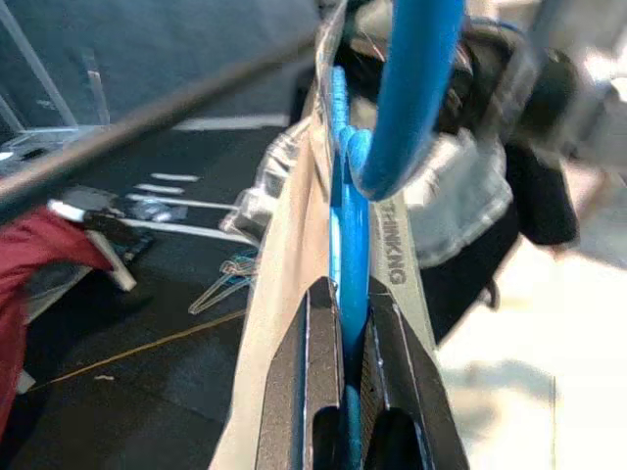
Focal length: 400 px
The estimated depth of the surface at (389, 139) from the camera is 6.4 centimeters.
Behind the surface at (291, 357), at a greater camera distance, sits the surface at (465, 224), by 49.7 centimeters.
Looking through the camera, the surface at (303, 392) is about 6.7 centimeters away.
The picture puts the surface at (411, 154) at a depth of 6.5 centimeters.
The surface at (262, 419) is at a depth of 6.6 centimeters.
Relative to the camera, the surface at (449, 29) sits at a depth of 6.3 centimeters.
